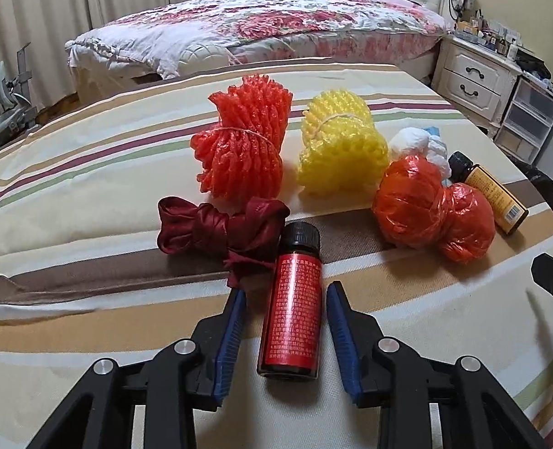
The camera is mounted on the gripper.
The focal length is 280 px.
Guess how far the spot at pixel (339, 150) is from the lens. 140 millimetres.
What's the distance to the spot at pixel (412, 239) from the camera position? 123 millimetres.
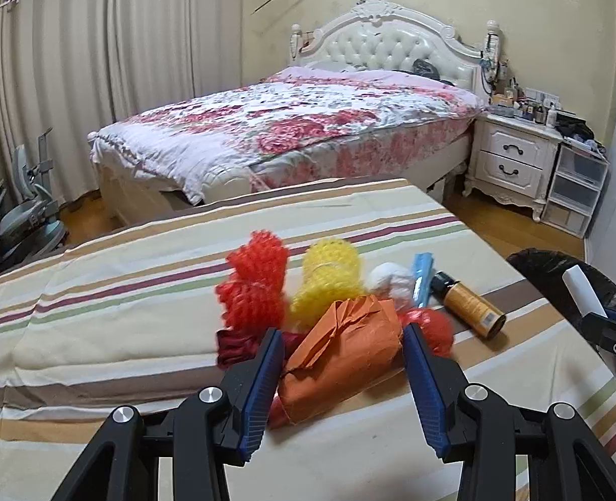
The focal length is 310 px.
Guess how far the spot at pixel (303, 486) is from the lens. 140 millimetres.
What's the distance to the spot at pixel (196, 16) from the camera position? 2193 millimetres.
